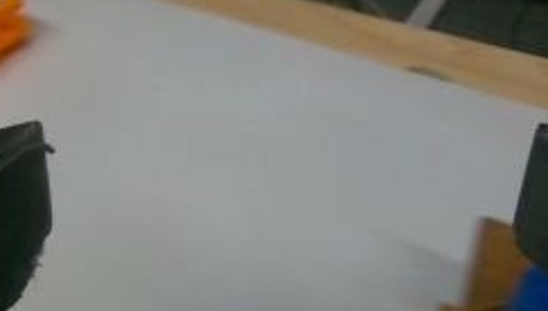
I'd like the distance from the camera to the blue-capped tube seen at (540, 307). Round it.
Close to 5 inches.
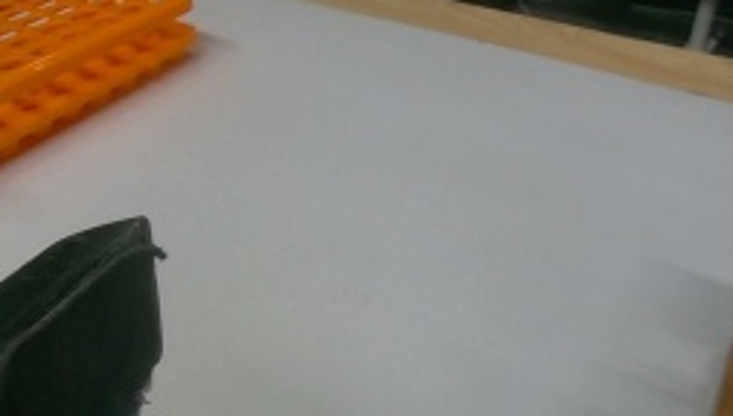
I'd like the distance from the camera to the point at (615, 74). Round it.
Close to 18 inches.
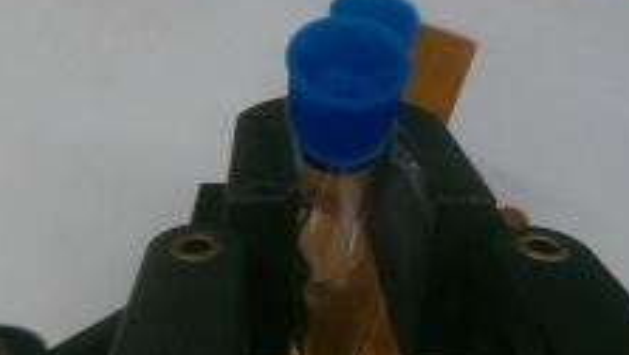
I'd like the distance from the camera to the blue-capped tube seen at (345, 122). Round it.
Close to 3 inches.
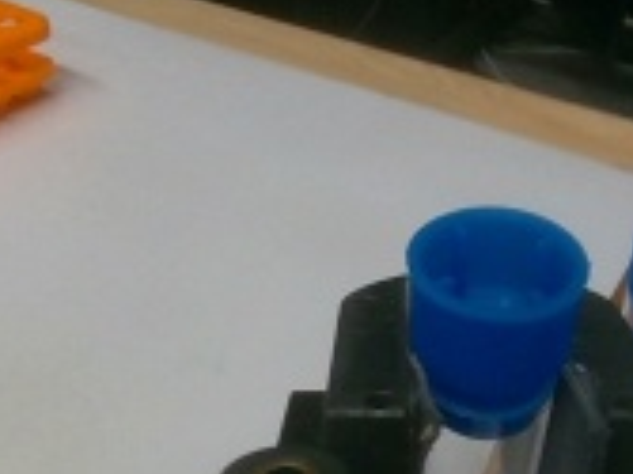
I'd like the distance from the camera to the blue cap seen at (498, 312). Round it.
Close to 3 inches.
